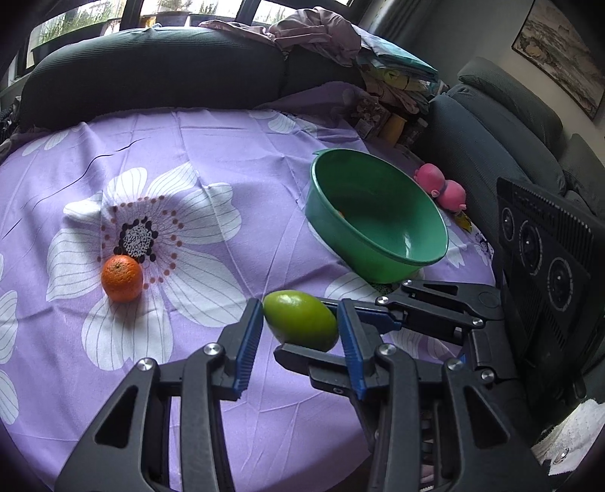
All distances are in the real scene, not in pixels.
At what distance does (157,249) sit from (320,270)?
166mm

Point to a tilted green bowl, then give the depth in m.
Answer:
[435,242], 0.283 m

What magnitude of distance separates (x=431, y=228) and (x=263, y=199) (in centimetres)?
24.2

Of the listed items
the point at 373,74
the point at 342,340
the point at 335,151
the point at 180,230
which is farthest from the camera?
the point at 373,74

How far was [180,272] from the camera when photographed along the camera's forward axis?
0.664 ft

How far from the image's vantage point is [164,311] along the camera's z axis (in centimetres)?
17.5

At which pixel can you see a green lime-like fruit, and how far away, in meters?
(301, 320), 0.111 meters

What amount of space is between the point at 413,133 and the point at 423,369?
0.83m

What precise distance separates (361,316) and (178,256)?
7.03 inches

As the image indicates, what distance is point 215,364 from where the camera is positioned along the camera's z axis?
6.9 cm

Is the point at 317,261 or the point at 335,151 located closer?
the point at 317,261

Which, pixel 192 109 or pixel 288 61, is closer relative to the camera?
pixel 192 109

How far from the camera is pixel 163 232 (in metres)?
0.20

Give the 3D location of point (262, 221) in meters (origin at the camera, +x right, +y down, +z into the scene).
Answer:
(-0.044, -0.029, 0.250)

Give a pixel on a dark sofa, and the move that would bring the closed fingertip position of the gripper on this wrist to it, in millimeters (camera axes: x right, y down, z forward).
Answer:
(151,76), offset (-339, -419, 195)

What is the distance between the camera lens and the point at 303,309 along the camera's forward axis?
4.49 inches

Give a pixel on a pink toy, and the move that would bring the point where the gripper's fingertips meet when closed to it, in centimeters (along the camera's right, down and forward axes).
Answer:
(441, 187), offset (39.0, -20.4, 42.6)

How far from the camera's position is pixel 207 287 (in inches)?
8.12

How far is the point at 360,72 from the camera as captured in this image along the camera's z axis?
58.3cm

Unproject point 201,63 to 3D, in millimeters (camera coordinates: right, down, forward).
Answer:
(-237, -430, 372)

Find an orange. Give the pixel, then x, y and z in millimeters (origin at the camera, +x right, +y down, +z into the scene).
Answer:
(122, 278), at (-149, 26, 147)

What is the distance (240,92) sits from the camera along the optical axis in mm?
472
